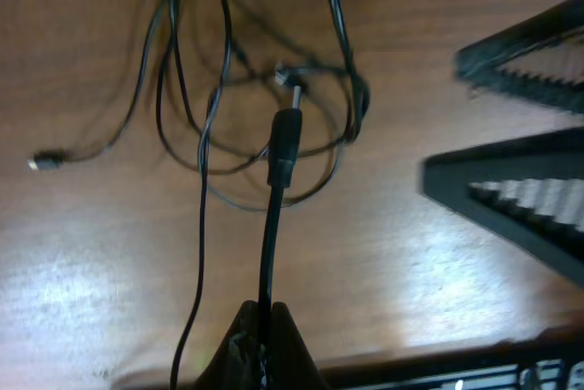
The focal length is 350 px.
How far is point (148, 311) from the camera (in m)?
0.344
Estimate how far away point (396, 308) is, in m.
0.357
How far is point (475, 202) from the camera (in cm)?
11.0
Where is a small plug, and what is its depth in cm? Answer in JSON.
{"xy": [47, 160], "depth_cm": 28.2}
